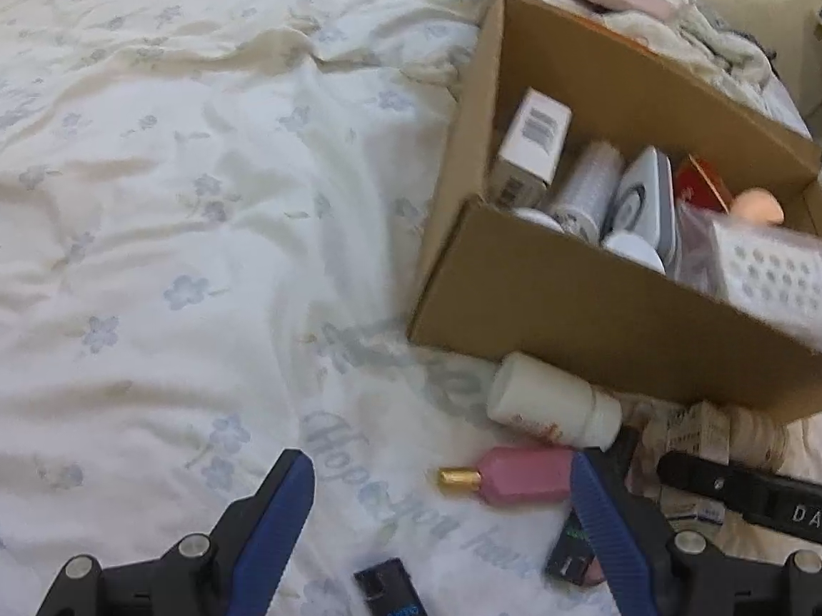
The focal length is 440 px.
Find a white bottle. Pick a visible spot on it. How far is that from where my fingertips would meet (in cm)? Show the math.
Where the fingertips would meet: at (442, 451), depth ~ 13.1 cm
White bottle: at (533, 397), depth ~ 17.9 cm
Ahead = object depth - fingertip depth = 17.9 - 13.1 = 4.8 cm
Right of the fingertips ~ 3.7 cm
Down from the fingertips ~ -1.0 cm
Straight-line distance = sqrt(ahead**2 + right**2 + down**2) = sqrt(4.8**2 + 3.7**2 + (-1.0)**2) = 6.1 cm
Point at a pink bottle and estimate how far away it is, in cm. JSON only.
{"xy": [509, 475], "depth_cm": 17.9}
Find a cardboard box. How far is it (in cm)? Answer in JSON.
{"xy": [501, 284], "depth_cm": 15.0}
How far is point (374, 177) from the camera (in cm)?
22.0
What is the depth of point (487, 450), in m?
0.19
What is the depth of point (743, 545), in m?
0.20
